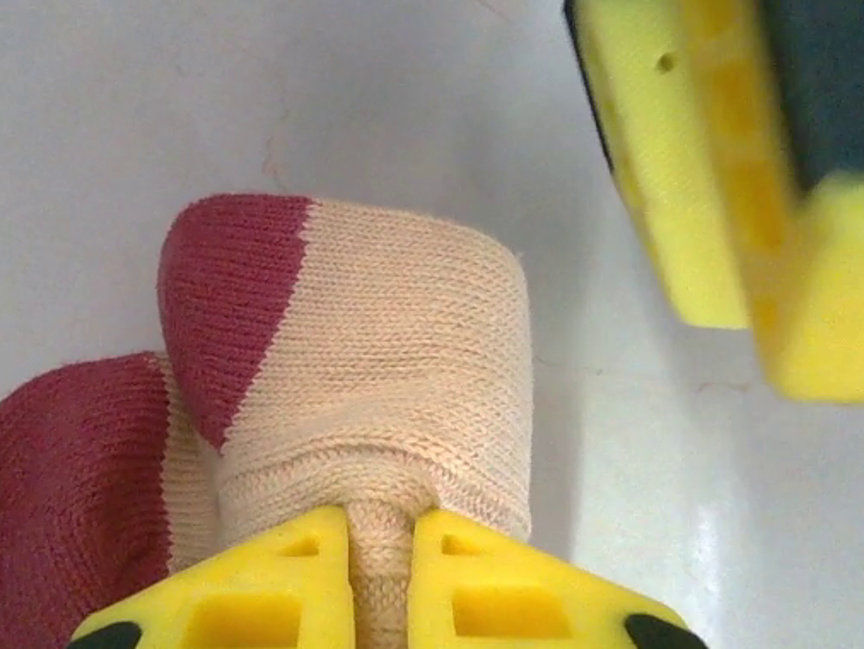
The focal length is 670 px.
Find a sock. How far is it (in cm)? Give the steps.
Pixel: (349, 342)
Edge pixels: (217, 453), (528, 453)
Apparent span = 528 − 217 = 311 px
Real span ≈ 4.7 cm
Distance from the camera = focal length × real span / apparent span = 670 × 4.7 / 311 = 10.1 cm
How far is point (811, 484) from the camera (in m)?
0.146
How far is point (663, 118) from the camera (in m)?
0.114
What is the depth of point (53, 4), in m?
0.203
